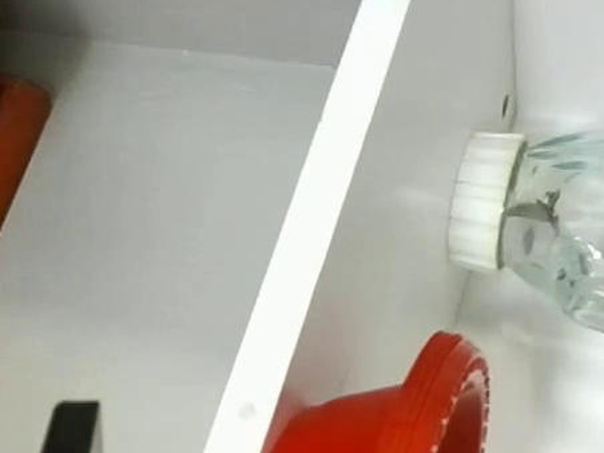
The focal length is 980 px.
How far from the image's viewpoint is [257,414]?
12.87 inches

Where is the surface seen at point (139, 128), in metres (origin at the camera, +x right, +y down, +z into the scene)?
(-0.132, -0.078, 0.788)

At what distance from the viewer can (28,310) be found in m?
0.735

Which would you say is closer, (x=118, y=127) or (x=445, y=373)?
(x=445, y=373)

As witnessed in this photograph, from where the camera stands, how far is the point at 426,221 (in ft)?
1.628

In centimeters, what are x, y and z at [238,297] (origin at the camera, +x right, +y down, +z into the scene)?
(-4.6, 5.1, 70.3)

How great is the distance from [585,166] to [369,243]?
182 mm

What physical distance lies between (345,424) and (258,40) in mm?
498

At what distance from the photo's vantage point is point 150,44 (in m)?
0.817

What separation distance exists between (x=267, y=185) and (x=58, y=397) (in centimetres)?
22.2

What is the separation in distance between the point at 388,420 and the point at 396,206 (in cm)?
14.5

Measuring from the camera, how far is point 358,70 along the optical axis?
0.383 meters

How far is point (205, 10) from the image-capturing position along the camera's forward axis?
75.5cm

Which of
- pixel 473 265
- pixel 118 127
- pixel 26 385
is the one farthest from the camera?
pixel 118 127

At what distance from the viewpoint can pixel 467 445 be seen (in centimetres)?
39.0

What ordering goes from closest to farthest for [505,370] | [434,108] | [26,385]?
[434,108]
[505,370]
[26,385]

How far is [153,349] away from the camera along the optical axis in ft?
2.292

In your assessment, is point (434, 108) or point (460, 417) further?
point (434, 108)

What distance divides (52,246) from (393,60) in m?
0.445

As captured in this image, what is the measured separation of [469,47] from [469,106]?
39 mm

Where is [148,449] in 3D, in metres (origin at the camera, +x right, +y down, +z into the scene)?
(-0.106, 0.155, 0.663)

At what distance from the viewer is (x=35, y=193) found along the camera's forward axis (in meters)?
0.782

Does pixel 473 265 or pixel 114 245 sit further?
pixel 114 245
